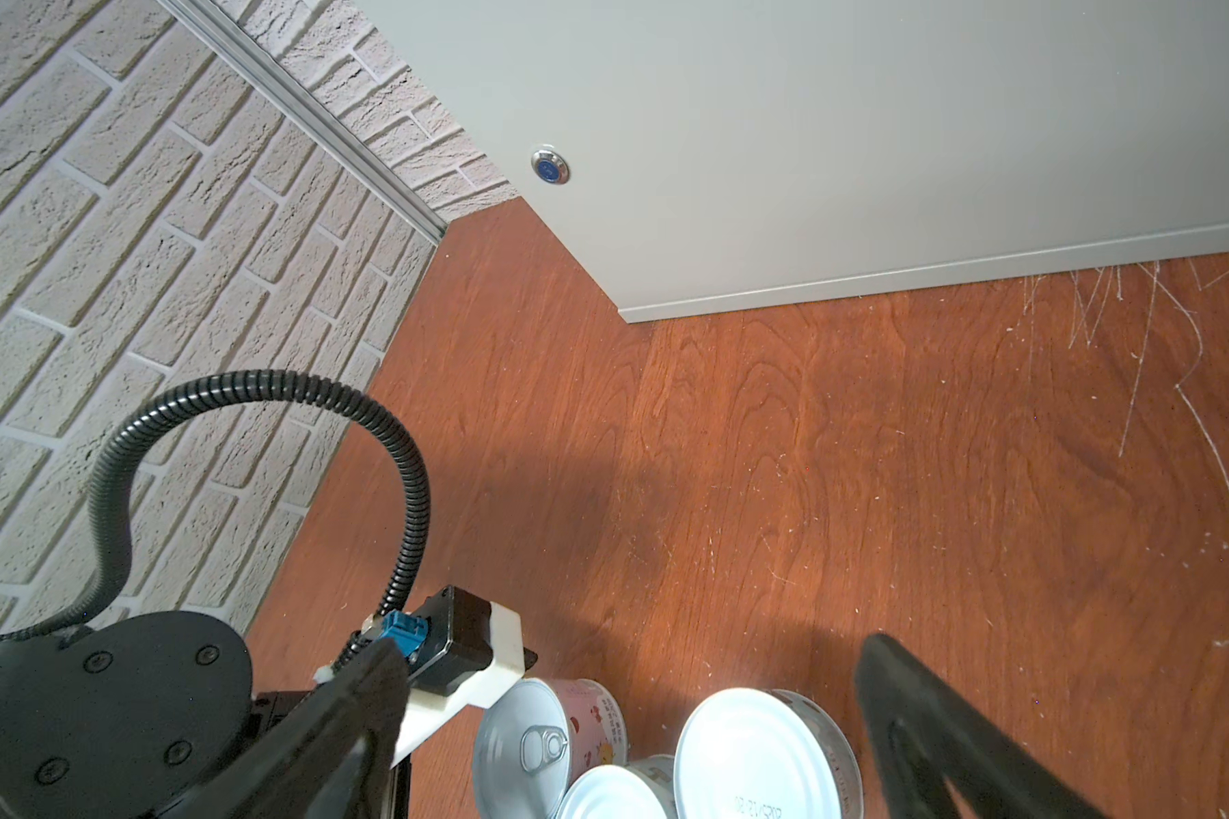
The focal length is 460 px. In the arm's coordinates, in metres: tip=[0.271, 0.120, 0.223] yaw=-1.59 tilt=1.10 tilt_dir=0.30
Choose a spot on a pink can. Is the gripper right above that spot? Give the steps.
Pink can: pixel (554, 731)
Where the gripper would land: (836, 680)
Error right in the image ≈ -0.147 m
Error up in the image ≈ -0.022 m
Image right, in the arm's axes = (cos(yaw), sin(yaw)) = (cos(-1.59), sin(-1.59)) = (-0.019, -1.000)
Image up, in the arm's axes = (-sin(yaw), cos(yaw)) = (1.000, -0.019)
Move = error right × image right + error up × image up = -0.147 × (-0.019, -1.000) + (-0.022) × (1.000, -0.019) = (-0.019, 0.147) m
Target = tip + move = (0.271, 0.120) + (-0.019, 0.147) = (0.252, 0.267) m
Distance to move = √((-0.019)² + 0.147²) = 0.148 m
Lined up (within 0.02 m)? 0.148 ≥ 0.02, so no
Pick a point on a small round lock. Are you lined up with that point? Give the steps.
Small round lock: pixel (549, 165)
Where the gripper would land: (836, 680)
Error right in the image ≈ -0.086 m
Error up in the image ≈ 0.283 m
Image right, in the arm's axes = (cos(yaw), sin(yaw)) = (cos(-1.59), sin(-1.59)) = (-0.019, -1.000)
Image up, in the arm's axes = (-sin(yaw), cos(yaw)) = (1.000, -0.019)
Move = error right × image right + error up × image up = -0.086 × (-0.019, -1.000) + 0.283 × (1.000, -0.019) = (0.285, 0.081) m
Target = tip + move = (0.271, 0.120) + (0.285, 0.081) = (0.556, 0.201) m
Distance to move = √(0.285² + 0.081²) = 0.296 m
Lined up (within 0.02 m)? 0.296 ≥ 0.02, so no
